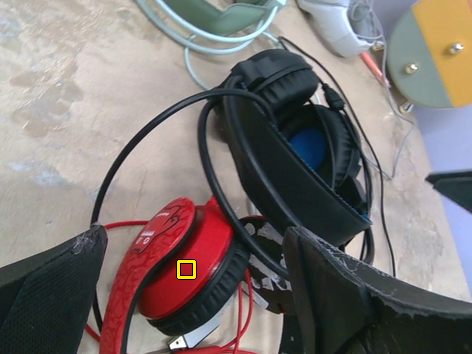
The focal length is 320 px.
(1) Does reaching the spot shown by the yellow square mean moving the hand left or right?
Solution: left
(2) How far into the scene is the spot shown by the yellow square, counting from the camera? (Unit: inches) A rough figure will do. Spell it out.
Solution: seven inches
